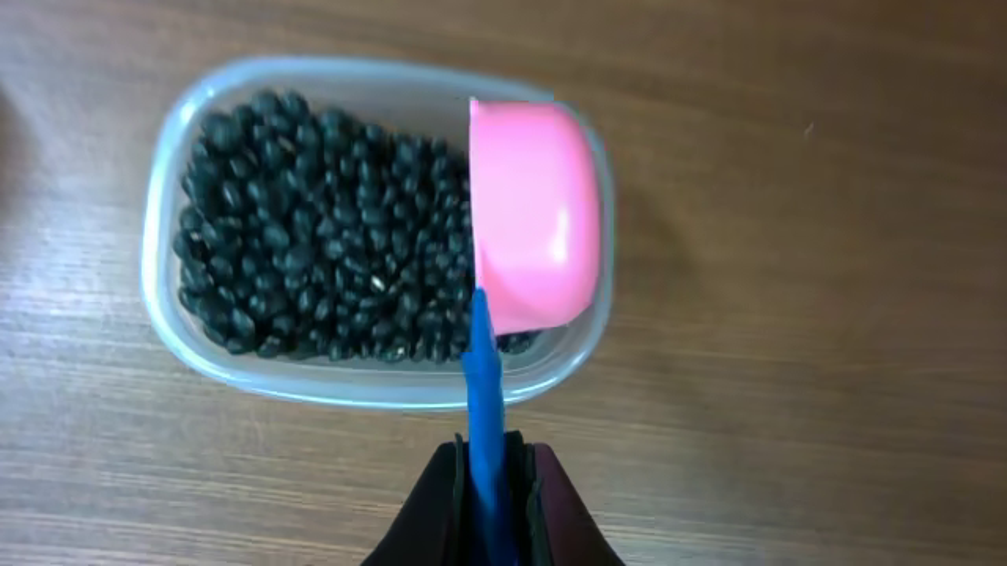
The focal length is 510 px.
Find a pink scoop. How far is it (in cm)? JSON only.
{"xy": [537, 238], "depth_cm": 12.8}
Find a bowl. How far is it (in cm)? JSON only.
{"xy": [403, 95], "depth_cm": 19.1}
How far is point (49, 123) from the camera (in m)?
0.231
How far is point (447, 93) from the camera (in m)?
0.191
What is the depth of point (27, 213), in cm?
22.6
